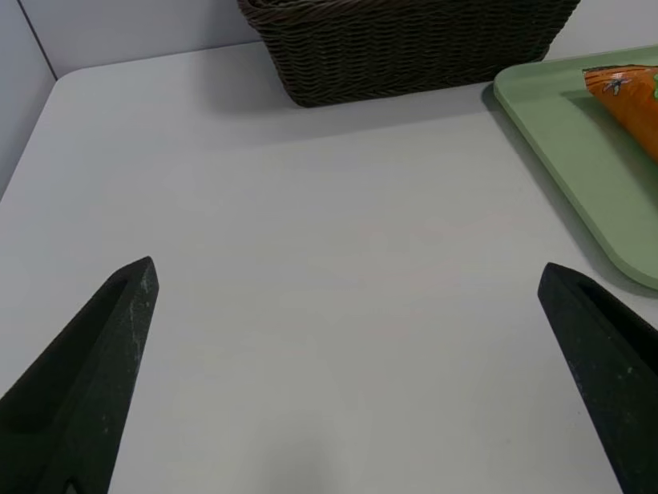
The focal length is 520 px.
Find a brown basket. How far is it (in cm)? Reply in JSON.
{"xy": [358, 49], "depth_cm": 41.7}
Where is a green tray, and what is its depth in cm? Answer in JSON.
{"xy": [657, 241], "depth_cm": 31.9}
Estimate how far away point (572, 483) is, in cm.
23.2
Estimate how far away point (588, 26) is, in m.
0.530
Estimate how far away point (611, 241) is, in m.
0.322
